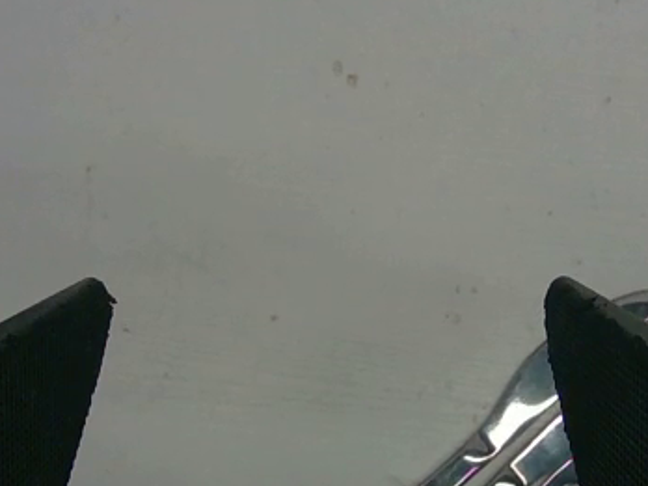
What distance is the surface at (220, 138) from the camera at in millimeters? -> 376mm
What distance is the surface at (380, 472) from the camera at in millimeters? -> 319mm
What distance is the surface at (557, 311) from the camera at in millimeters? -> 138mm
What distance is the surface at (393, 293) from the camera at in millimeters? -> 344mm
